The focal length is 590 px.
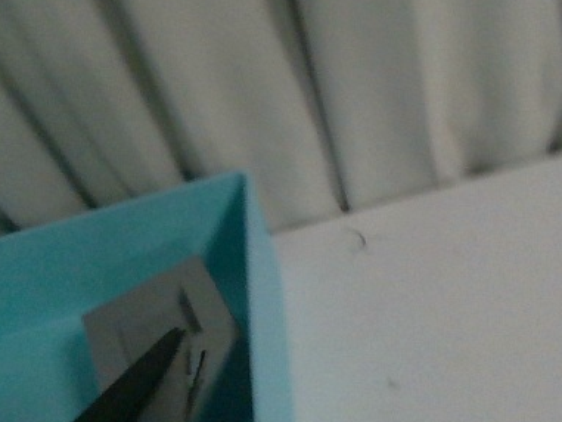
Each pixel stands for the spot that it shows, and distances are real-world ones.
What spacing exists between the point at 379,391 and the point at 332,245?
14.7 centimetres

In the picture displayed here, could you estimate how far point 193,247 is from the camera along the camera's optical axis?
0.487 m

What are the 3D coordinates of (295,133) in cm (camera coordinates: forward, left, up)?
(46.4, -1.2, 6.1)

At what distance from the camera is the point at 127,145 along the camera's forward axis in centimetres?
44.8

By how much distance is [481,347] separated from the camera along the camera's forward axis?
0.401 meters

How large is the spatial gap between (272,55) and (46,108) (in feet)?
0.530

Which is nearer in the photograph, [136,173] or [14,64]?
[14,64]

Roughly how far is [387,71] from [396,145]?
0.077 metres

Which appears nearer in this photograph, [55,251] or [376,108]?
[376,108]

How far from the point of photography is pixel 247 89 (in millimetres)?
425

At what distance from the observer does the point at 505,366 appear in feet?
1.264

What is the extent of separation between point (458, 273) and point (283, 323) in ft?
0.462

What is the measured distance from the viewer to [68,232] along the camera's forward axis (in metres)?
0.471

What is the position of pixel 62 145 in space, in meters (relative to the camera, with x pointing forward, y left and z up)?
(0.448, 0.161, 0.049)

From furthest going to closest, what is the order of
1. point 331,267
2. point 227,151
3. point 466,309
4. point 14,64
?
point 331,267
point 227,151
point 466,309
point 14,64

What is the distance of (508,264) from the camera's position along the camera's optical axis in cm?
44.2

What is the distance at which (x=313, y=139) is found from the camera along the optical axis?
47.2 cm
